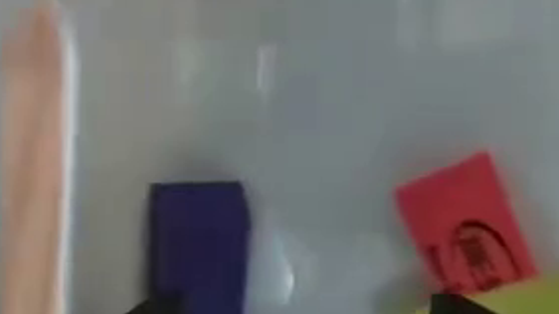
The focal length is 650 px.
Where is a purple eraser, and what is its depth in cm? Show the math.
Pixel: (199, 287)
Opposite edges: (148, 296), (243, 296)
Apparent span = 243 - 148 = 95 px
True span ≈ 2.1 cm
Distance from the camera = focal length * true span / apparent span = 650 * 2.1 / 95 = 14.4 cm
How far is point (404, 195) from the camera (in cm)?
12.8
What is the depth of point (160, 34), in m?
0.127
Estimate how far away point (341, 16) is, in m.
0.124
